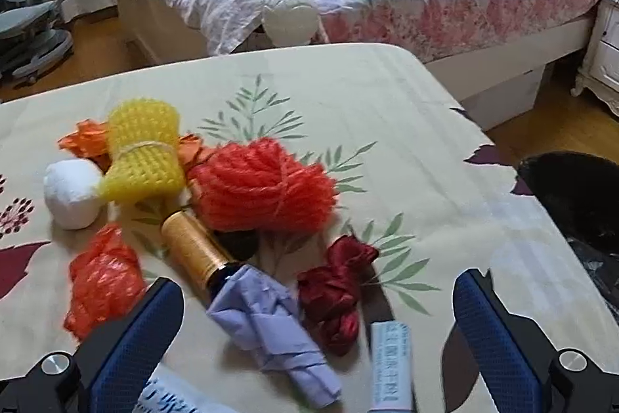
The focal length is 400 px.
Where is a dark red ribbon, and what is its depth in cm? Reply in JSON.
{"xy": [337, 292], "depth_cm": 18.9}
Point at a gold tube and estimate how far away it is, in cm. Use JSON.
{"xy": [197, 248], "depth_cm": 20.6}
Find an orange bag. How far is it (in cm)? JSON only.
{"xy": [104, 281], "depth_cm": 16.0}
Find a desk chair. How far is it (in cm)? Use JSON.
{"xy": [25, 16], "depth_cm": 166.7}
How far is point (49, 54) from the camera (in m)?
1.853
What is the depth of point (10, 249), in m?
0.221
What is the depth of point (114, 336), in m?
0.081
